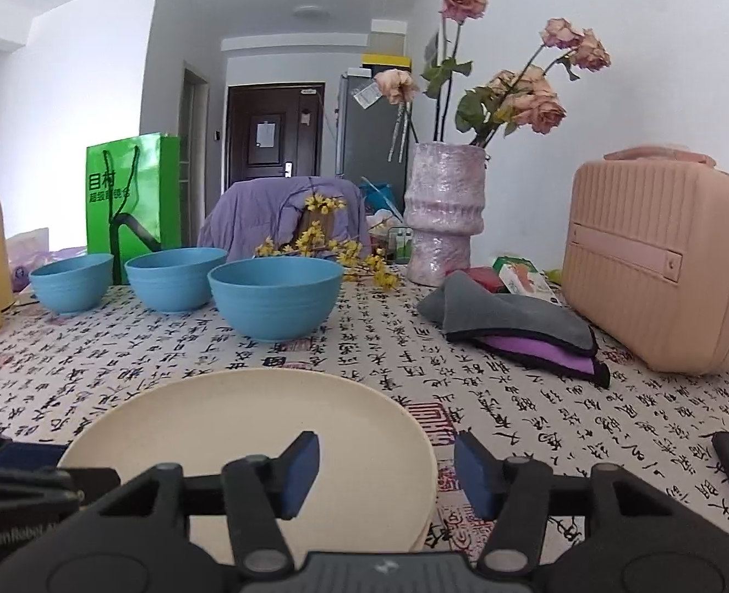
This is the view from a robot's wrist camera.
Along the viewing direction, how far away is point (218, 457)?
about 0.205 metres
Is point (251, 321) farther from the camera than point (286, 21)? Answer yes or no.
no
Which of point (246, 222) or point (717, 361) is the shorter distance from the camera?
point (717, 361)
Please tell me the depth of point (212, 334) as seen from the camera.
about 0.437 metres
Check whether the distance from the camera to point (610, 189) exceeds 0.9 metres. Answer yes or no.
no
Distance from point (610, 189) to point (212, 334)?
about 0.516 metres
